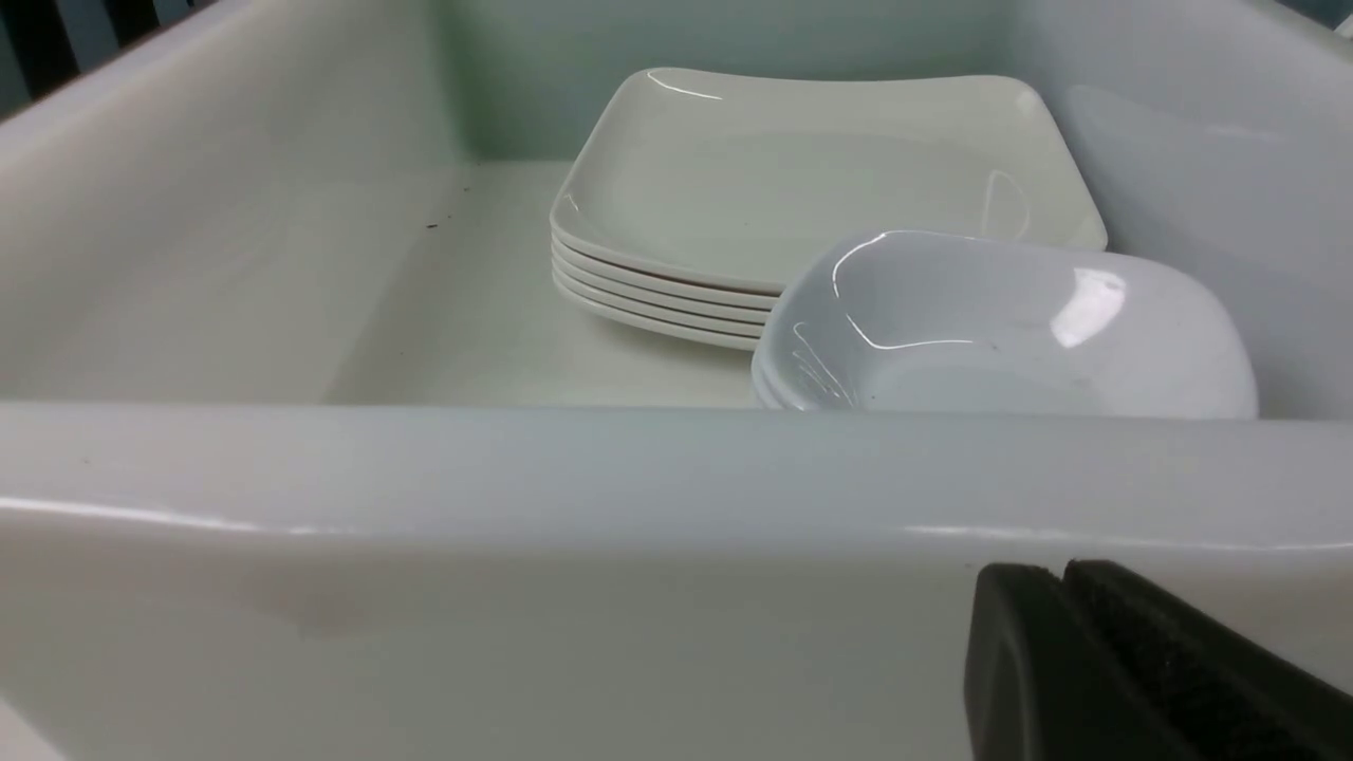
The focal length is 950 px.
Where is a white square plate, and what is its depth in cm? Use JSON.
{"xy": [740, 170], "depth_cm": 50.0}
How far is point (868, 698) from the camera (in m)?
0.147
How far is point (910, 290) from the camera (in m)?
0.306
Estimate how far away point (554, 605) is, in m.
0.138
